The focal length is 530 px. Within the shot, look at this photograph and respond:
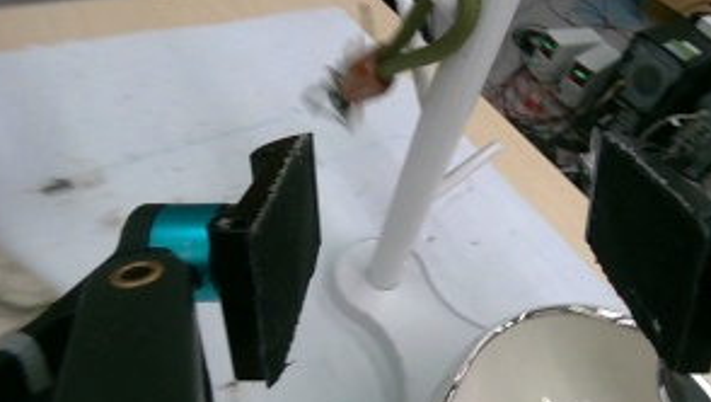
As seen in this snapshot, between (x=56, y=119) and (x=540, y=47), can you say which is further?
(x=540, y=47)

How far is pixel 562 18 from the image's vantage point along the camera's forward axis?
77.03 inches

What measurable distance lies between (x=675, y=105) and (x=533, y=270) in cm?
125.8

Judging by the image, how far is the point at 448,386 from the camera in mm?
201

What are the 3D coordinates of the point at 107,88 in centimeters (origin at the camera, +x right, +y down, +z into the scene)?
(-17.6, -8.1, 39.7)

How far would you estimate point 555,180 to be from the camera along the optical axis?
1.423 ft

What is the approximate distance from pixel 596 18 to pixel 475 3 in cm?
216.6

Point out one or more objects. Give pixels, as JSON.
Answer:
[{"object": "key ring", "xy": [342, 88]}]

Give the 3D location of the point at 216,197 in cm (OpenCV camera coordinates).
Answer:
(-8.8, -0.2, 35.0)

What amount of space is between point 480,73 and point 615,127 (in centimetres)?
139.3

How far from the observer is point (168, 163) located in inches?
14.24

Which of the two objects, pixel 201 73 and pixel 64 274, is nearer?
pixel 64 274

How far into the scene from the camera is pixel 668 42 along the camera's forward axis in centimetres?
125.4

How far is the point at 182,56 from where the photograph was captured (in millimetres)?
434

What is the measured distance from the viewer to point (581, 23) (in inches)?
77.07

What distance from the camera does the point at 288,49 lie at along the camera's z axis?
0.47 m

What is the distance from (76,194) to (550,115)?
1.47 m
